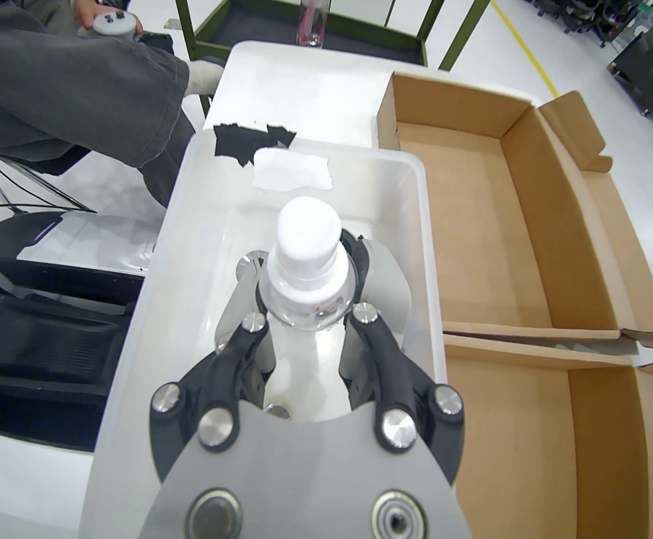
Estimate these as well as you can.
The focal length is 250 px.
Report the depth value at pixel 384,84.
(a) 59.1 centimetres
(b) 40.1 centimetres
b
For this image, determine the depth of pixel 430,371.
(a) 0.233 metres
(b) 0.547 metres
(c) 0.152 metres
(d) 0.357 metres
c
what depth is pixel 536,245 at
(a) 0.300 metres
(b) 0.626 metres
a
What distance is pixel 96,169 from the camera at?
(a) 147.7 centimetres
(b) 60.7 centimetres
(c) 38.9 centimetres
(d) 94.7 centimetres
d
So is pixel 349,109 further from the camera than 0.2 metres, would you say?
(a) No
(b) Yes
b
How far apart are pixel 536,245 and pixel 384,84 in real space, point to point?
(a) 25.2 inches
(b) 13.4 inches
b
